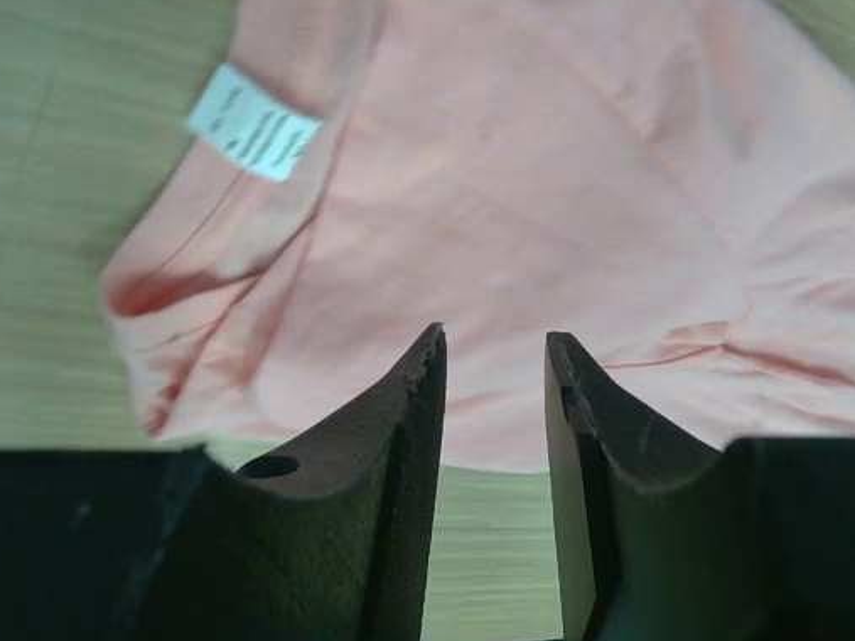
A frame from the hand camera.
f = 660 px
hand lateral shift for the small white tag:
left by 8.1 centimeters
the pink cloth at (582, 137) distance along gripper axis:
11.1 centimeters
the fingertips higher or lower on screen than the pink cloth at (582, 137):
lower
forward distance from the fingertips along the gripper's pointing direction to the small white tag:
8.1 centimeters
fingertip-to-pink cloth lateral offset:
right by 3.0 centimeters
